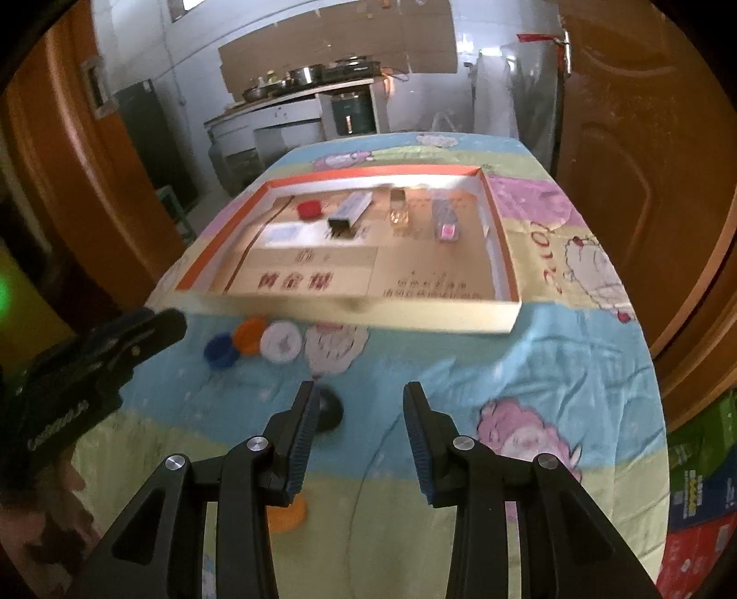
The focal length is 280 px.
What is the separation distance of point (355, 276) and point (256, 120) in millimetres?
1803

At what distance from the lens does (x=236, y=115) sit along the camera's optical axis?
137.7 cm

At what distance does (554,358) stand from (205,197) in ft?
9.851

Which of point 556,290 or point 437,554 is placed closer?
point 437,554

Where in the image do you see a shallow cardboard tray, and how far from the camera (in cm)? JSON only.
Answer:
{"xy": [359, 313], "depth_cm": 19.7}

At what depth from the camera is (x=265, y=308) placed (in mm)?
216

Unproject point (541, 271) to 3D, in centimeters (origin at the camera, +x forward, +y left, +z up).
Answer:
(21.4, -15.6, 3.9)

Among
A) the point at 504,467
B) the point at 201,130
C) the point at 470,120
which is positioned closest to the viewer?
the point at 504,467

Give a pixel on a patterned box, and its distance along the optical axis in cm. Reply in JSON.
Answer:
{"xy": [445, 221], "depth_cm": 24.1}

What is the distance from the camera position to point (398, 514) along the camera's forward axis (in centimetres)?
12.4

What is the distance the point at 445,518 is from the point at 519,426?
68 millimetres

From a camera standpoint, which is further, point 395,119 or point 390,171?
point 395,119

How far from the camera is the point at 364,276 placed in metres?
0.242

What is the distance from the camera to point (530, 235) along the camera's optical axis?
25.0 cm

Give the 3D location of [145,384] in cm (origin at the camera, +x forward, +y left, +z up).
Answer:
(20.5, 20.6, -6.5)

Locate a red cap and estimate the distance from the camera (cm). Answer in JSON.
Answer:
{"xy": [308, 210], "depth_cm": 31.4}

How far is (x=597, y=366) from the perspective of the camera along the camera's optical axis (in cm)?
15.1

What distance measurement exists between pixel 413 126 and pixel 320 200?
1.848 metres

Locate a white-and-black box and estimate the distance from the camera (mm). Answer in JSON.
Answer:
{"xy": [350, 210], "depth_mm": 289}

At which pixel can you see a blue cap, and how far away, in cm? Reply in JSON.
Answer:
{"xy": [221, 350], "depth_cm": 21.0}

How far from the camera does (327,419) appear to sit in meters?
0.159

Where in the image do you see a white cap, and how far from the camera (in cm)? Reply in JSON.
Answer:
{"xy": [281, 342], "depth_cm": 20.3}

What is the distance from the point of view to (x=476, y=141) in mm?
463
